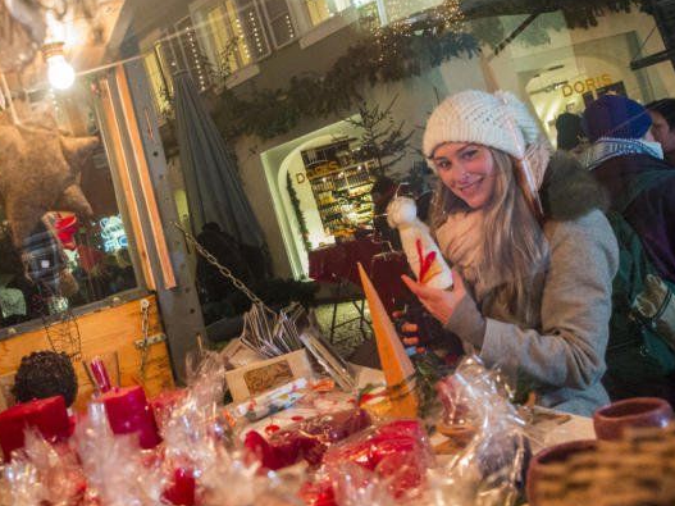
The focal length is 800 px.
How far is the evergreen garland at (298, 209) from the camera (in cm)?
318.9
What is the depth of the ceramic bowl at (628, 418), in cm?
100.8
